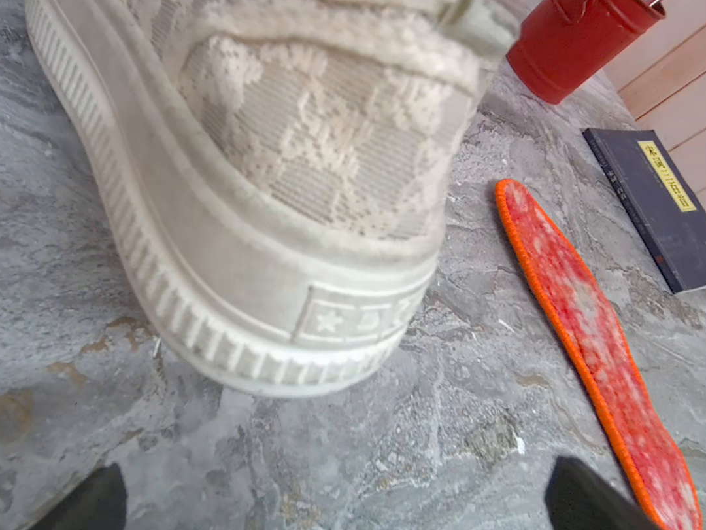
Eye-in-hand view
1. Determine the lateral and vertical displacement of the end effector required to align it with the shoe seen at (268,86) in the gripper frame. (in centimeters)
1.3 centimeters to the left, 7.3 centimeters up
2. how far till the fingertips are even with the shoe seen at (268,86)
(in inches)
1.0 inches
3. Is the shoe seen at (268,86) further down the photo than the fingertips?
no
